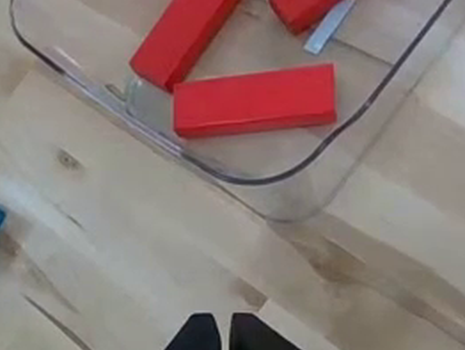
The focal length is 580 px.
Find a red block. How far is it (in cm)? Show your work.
Position in the image: (203, 6)
Edge pixels: (171, 2), (216, 33)
Span in pixels = √((216 - 171)² + (33 - 2)²) = 55 px
True span ≈ 3.3 cm
Distance from the camera = focal length · true span / span in pixels = 580 · 3.3 / 55 = 34.8 cm
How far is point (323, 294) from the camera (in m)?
0.303
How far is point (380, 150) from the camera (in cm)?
31.0
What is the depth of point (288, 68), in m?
0.333
